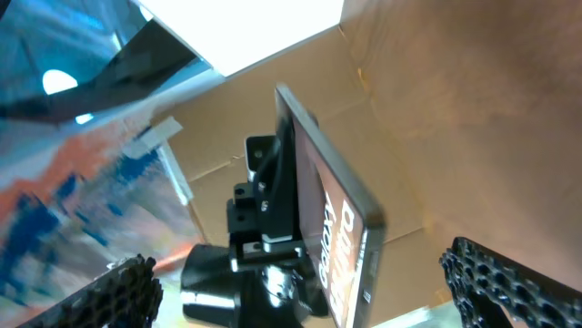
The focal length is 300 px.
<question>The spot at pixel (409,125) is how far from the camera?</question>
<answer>~0.612 meters.</answer>
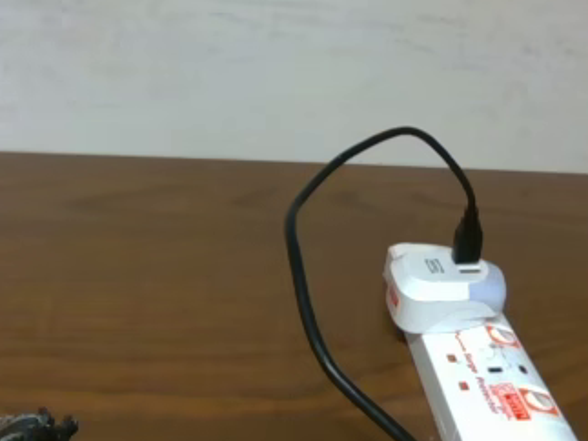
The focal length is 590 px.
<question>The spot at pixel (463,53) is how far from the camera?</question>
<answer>~0.586 meters.</answer>
